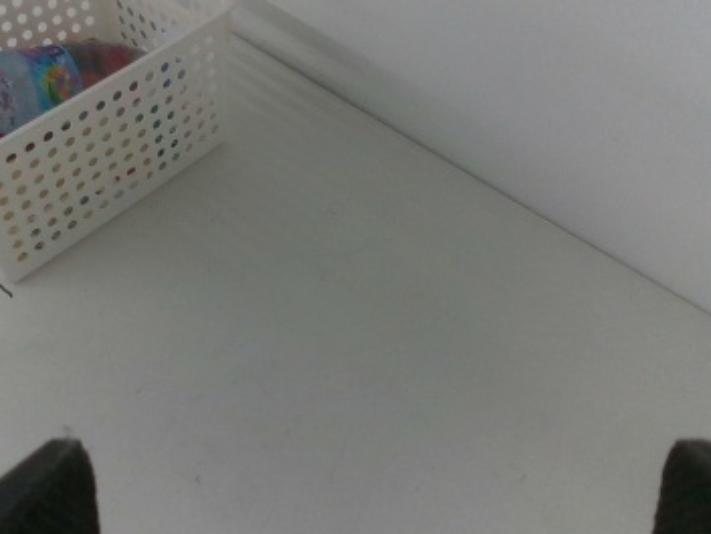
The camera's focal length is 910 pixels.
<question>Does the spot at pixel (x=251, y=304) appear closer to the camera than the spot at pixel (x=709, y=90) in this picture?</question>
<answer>Nope</answer>
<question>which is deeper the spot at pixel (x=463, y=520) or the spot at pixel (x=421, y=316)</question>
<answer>The spot at pixel (x=421, y=316)</answer>
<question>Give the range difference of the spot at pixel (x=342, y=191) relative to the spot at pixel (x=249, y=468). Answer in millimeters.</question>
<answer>174 mm</answer>
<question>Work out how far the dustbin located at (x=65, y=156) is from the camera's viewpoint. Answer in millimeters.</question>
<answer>646 mm</answer>
